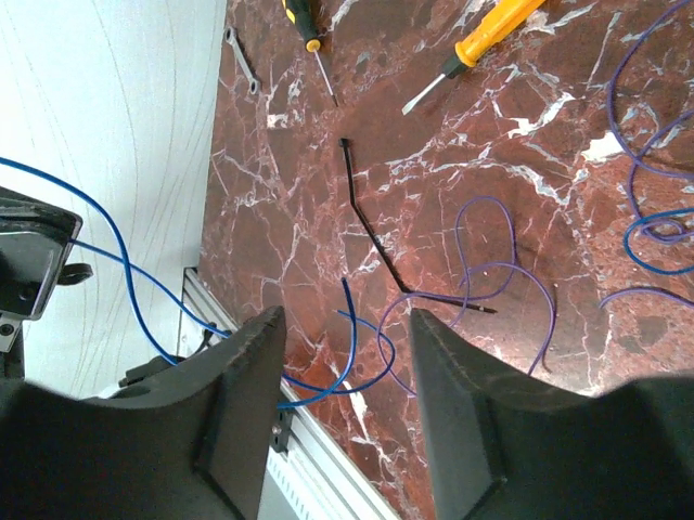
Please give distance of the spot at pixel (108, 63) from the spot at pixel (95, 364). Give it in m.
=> 0.509
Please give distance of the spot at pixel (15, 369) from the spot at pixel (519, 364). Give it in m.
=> 0.357
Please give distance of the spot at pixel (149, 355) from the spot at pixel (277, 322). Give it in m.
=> 0.791
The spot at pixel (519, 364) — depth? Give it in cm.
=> 27.1
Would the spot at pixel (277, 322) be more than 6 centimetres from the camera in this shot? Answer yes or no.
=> Yes
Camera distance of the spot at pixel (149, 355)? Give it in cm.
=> 81.6
